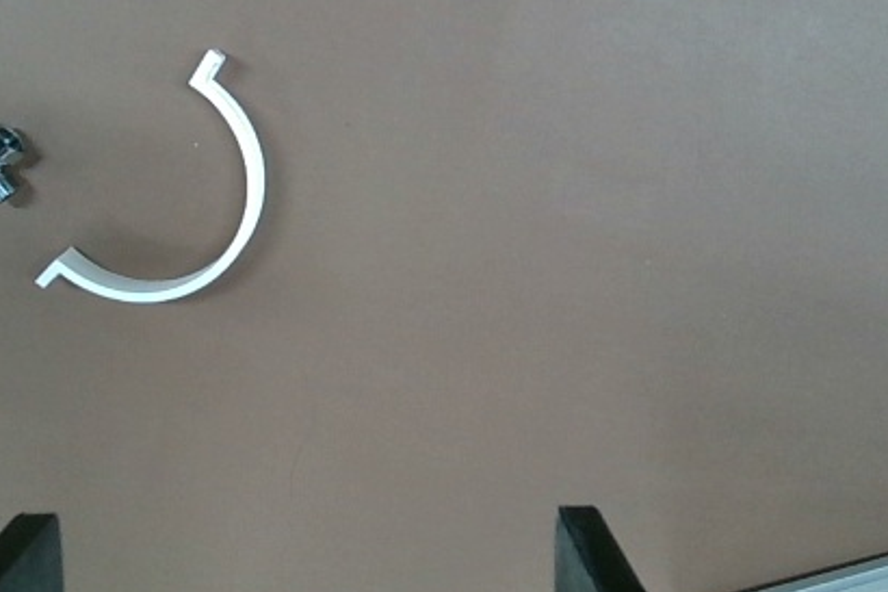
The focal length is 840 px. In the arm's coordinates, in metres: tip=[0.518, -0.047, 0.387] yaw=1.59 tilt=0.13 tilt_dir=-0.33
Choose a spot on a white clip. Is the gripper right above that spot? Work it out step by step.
White clip: at (254, 191)
Spot straight below the gripper: (376, 180)
Error right in the image ~ -0.077 m
Error up in the image ~ -0.004 m
Image right, in the arm's axes = (cos(yaw), sin(yaw)) = (cos(1.59), sin(1.59)) = (-0.019, 1.000)
Image up, in the arm's axes = (-sin(yaw), cos(yaw)) = (-1.000, -0.019)
Move = error right * image right + error up * image up = -0.077 * (-0.019, 1.000) + (-0.004) * (-1.000, -0.019) = (0.005, -0.077) m
Target = tip + move = (0.518, -0.047) + (0.005, -0.077) = (0.523, -0.124) m
Length of the move = sqrt(0.005**2 + (-0.077)**2) = 0.077 m
Lined up (within 0.02 m)? 0.077 >= 0.02, so no
